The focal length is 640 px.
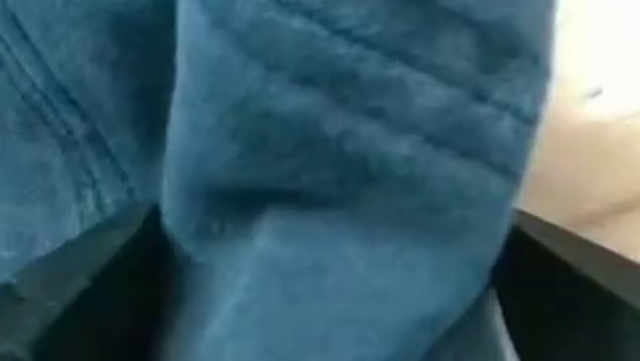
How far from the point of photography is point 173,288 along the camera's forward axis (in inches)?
3.50

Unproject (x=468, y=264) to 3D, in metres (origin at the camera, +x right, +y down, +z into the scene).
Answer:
(0.019, 0.010, 0.084)

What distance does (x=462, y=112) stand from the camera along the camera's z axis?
0.257ft

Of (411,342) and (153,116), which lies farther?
(153,116)

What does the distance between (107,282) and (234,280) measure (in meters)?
0.016

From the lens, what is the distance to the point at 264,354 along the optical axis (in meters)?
0.077

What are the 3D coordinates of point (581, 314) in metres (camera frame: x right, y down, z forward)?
(0.032, 0.016, 0.084)

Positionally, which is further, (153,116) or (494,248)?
(153,116)

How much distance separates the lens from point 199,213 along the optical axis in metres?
0.084

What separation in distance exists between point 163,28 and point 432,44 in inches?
2.25

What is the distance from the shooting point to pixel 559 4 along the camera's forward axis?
100 millimetres

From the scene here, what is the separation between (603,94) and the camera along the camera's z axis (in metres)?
0.102

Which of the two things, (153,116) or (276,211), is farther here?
(153,116)

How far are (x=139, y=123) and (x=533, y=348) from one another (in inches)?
2.93

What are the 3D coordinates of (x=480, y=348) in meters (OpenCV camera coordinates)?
(0.023, 0.024, 0.096)

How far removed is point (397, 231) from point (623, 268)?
2.9cm

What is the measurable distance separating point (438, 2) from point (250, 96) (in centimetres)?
2.5

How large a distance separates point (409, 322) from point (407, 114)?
26mm

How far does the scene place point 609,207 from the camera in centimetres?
10.6

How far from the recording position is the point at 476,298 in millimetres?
91

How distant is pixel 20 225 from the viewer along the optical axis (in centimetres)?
11.6
